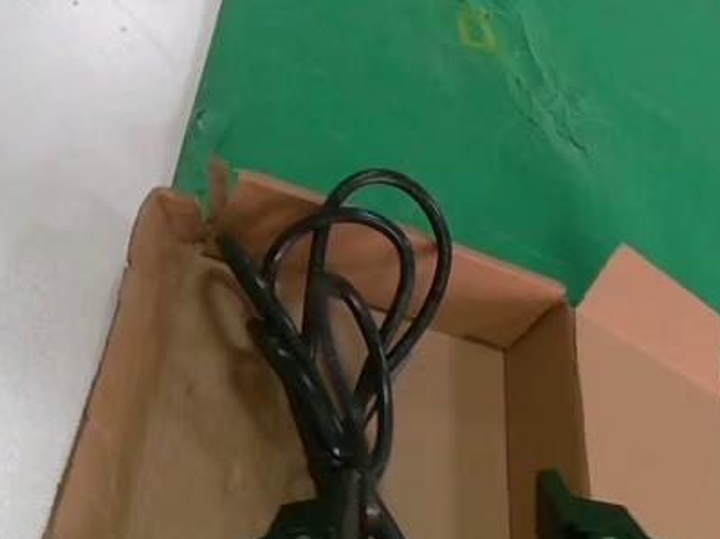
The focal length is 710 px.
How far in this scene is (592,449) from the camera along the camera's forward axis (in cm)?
32.0

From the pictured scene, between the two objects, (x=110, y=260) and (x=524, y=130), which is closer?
(x=110, y=260)

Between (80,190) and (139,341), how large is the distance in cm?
9.0

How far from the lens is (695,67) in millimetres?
625

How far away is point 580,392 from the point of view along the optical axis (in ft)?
1.08

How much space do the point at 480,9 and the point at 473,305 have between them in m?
0.26

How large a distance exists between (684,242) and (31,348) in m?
0.43

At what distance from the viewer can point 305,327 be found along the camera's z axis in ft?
0.97

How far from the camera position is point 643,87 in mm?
567

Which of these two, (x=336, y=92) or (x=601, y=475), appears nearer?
(x=601, y=475)

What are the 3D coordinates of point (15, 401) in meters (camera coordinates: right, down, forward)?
(-0.131, 0.050, 0.277)

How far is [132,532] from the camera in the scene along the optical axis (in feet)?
0.88

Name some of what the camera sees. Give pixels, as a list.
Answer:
- cord [356,323]

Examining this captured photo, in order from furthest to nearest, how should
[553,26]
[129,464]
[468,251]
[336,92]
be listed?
[553,26] → [336,92] → [468,251] → [129,464]

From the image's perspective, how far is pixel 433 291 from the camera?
0.31 m

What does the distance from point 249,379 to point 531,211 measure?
217 millimetres

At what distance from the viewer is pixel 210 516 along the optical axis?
0.28 metres

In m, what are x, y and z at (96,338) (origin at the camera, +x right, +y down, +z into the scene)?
(-0.109, 0.028, 0.300)
